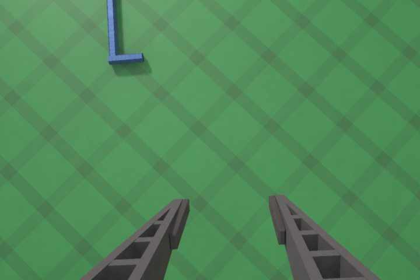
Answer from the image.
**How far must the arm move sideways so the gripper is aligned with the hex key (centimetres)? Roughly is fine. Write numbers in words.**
Seven centimetres to the left.

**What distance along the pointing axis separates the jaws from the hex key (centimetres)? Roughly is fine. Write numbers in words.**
Ten centimetres.

